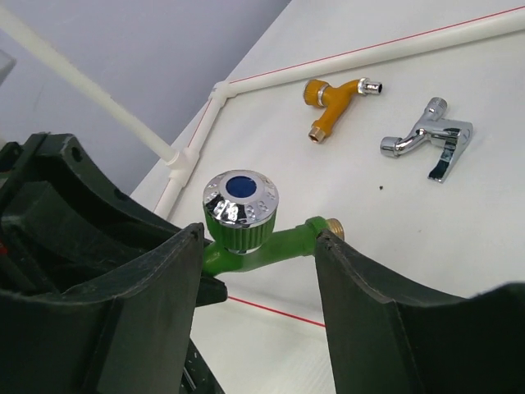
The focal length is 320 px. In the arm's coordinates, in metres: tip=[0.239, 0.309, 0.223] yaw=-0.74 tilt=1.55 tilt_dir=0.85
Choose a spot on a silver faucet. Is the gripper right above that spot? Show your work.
Silver faucet: pixel (447, 135)
Where the gripper would land: (384, 336)
Error right in the picture ≈ 0.112 m
Error up in the picture ≈ 0.173 m
Picture right, in the arm's axes = (cos(yaw), sin(yaw)) = (cos(-0.74), sin(-0.74)) = (0.738, -0.674)
Picture up, in the arm's axes = (-sin(yaw), cos(yaw)) = (0.674, 0.738)
Move = error right × picture right + error up × picture up = 0.112 × (0.738, -0.674) + 0.173 × (0.674, 0.738) = (0.199, 0.052) m
New position = tip + move = (0.239, 0.309) + (0.199, 0.052) = (0.438, 0.361) m
Distance to move = √(0.199² + 0.052²) = 0.206 m
Lined up (within 0.02 m)? 0.206 ≥ 0.02, so no
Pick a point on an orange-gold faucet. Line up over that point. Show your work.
Orange-gold faucet: pixel (320, 94)
Where the gripper would land: (384, 336)
Error right in the picture ≈ -0.007 m
Error up in the picture ≈ 0.317 m
Picture right, in the arm's axes = (cos(yaw), sin(yaw)) = (cos(-0.74), sin(-0.74)) = (0.738, -0.674)
Picture up, in the arm's axes = (-sin(yaw), cos(yaw)) = (0.674, 0.738)
Move = error right × picture right + error up × picture up = -0.007 × (0.738, -0.674) + 0.317 × (0.674, 0.738) = (0.208, 0.239) m
New position = tip + move = (0.239, 0.309) + (0.208, 0.239) = (0.447, 0.548) m
Distance to move = √(0.208² + 0.239²) = 0.317 m
Lined up before moving (within 0.02 m)? 0.317 ≥ 0.02, so no
